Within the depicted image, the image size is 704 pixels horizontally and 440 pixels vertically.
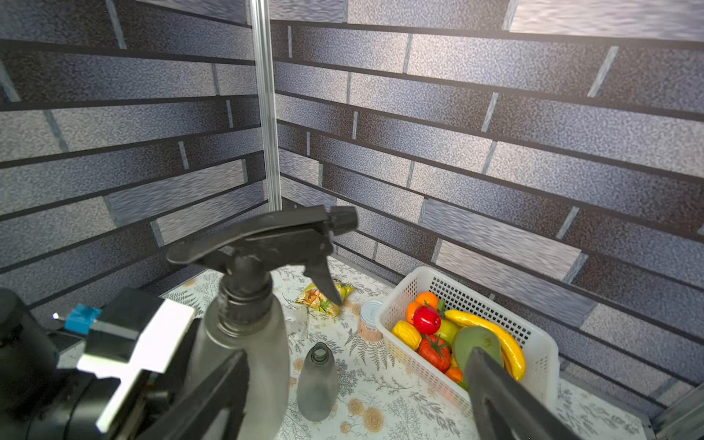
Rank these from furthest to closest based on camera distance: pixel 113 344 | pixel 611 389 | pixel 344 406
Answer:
pixel 611 389
pixel 344 406
pixel 113 344

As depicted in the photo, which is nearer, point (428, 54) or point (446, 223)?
point (428, 54)

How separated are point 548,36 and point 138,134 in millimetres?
859

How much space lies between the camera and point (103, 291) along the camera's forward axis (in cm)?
59.9

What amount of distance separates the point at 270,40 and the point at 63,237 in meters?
0.678

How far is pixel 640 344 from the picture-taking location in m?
0.530

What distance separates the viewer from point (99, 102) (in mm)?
492

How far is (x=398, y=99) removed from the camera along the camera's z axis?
24.19 inches

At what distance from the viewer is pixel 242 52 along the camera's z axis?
70.2cm

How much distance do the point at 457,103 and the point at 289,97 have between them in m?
0.504

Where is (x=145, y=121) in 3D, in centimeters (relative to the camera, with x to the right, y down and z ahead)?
(-48.2, -21.4, 56.4)

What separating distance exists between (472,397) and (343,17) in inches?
29.33

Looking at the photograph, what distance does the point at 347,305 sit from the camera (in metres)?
0.712

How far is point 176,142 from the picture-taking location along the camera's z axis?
0.630 meters

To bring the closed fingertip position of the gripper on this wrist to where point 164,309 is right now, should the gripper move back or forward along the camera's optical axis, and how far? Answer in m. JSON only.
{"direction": "forward", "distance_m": 0.066}

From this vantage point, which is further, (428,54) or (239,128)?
(239,128)

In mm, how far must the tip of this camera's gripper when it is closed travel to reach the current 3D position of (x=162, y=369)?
140

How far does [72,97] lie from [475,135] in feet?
2.649

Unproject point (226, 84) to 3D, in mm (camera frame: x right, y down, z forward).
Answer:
(-363, -363, 693)

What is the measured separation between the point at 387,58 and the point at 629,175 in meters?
0.532

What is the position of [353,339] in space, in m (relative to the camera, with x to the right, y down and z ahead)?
(-0.004, 0.278, 0.627)

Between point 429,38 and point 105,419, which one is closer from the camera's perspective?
point 105,419

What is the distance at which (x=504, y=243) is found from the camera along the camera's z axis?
0.606 m

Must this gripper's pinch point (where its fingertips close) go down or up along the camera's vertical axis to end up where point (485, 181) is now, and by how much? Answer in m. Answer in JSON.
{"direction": "up", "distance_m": 0.140}

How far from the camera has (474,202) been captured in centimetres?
60.8

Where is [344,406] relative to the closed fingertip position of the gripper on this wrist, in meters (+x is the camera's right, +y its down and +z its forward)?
(-0.022, 0.300, 0.405)

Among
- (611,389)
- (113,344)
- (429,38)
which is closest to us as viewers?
(113,344)
